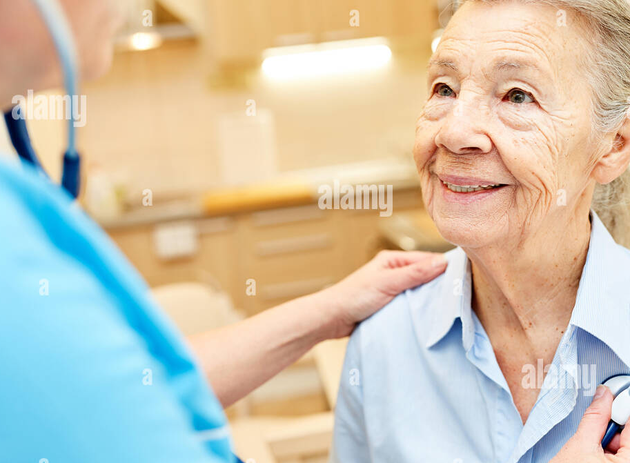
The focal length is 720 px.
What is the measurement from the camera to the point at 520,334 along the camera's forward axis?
40.0 inches

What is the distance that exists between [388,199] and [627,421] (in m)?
3.08

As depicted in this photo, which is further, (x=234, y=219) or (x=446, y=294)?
(x=234, y=219)

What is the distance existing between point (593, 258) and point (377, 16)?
3.51m

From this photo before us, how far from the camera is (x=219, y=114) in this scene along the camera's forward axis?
4615mm

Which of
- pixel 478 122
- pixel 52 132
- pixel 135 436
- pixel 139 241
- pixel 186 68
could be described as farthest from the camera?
pixel 186 68

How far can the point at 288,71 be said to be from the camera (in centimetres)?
460

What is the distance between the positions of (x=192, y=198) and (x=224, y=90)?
754 millimetres

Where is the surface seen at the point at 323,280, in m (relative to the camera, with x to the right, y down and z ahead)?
(0.05, 0.27, 3.96)

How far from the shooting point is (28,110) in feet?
7.27

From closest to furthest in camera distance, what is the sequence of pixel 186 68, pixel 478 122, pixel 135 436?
1. pixel 135 436
2. pixel 478 122
3. pixel 186 68

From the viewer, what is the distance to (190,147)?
15.2ft

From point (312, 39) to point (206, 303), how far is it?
259 centimetres

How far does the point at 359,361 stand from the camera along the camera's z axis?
1.11 metres

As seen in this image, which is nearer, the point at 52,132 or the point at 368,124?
the point at 52,132

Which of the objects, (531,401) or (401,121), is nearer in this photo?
(531,401)

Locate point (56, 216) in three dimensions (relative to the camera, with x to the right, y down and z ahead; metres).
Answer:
(-0.13, -0.01, 0.36)

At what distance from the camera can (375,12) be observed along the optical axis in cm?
421

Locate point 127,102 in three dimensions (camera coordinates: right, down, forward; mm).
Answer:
(-1173, -809, 4572)

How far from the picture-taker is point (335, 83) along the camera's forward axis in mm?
4624

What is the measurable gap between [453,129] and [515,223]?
0.15 meters

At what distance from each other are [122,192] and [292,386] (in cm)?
213

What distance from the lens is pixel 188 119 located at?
461 centimetres
